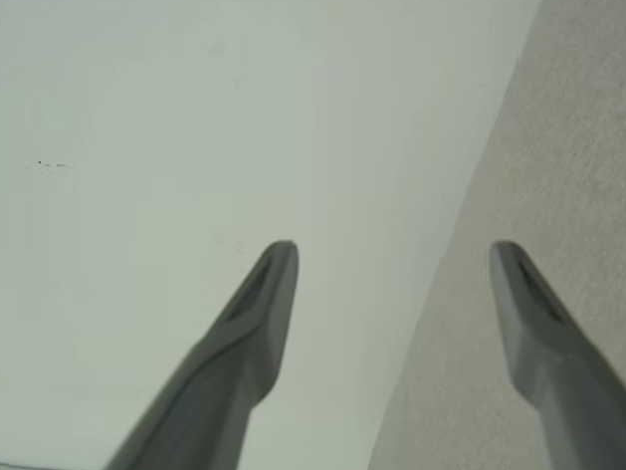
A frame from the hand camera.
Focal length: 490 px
(1) Say the depth of the spot at (148, 148). Give it in cm. Roughly is fine. Reply in plain English.
Solution: Around 70 cm.
(2) Say the depth of the spot at (54, 175). Give it in cm. Roughly is fine. Reply in plain English.
Solution: Around 75 cm.
(3) Say the depth of the spot at (340, 132). Give it in cm. Roughly is fine. Reply in plain English.
Solution: Around 64 cm.
(4) Say the depth of the spot at (134, 61). Give it in cm. Roughly is fine. Reply in plain English.
Solution: Around 63 cm.
(5) Say the depth of the spot at (575, 180). Give it in cm. Roughly is fine. Reply in plain English.
Solution: Around 23 cm.
(6) Say the depth of the spot at (250, 57). Give it in cm. Roughly is fine. Reply in plain English.
Solution: Around 60 cm.
(7) How far would I have to move to get from the spot at (134, 61) to the spot at (87, 170) in a straight line (cm)? Roughly is fine. Reply in plain English.
Solution: roughly 19 cm
(8) how far away is the spot at (87, 170) from the camera in this shot
Give it in cm. Roughly is fine. Reply in plain English.
Solution: 73 cm from the camera.
